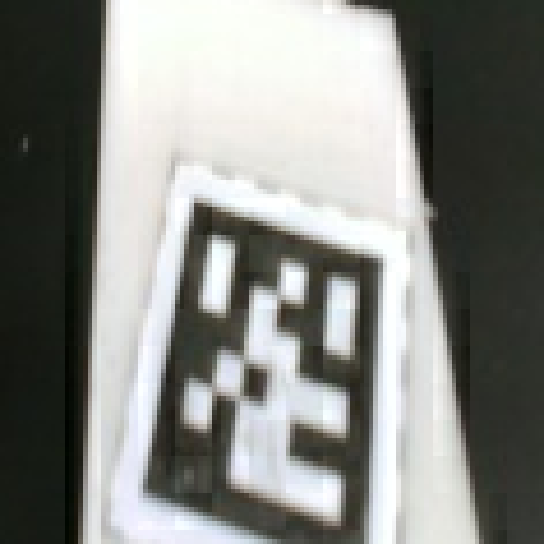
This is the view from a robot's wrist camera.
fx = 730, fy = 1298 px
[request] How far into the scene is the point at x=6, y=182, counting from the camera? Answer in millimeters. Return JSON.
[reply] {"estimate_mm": 126}
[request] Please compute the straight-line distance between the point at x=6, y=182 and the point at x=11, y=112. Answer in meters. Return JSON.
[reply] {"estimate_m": 0.009}
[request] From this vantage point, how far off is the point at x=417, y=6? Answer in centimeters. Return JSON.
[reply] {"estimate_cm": 15.9}
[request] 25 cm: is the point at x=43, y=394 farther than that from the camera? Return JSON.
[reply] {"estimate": false}
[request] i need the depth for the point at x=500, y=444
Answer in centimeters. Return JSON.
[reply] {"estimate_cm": 12.4}
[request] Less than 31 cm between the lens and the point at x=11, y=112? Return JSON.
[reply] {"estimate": true}
